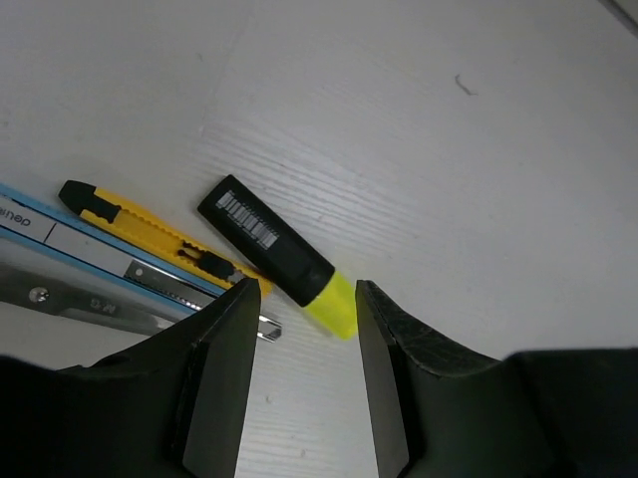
**Question:** Does the right half of the photo contain less or more of the yellow utility knife at 163,243 than the left half?
A) less
B) more
**Answer:** A)

**Question:** Looking from the camera, on which side of the blue-and-white strip at 49,234 would you find the yellow utility knife at 163,243, left or right?
A) right
B) left
**Answer:** A)

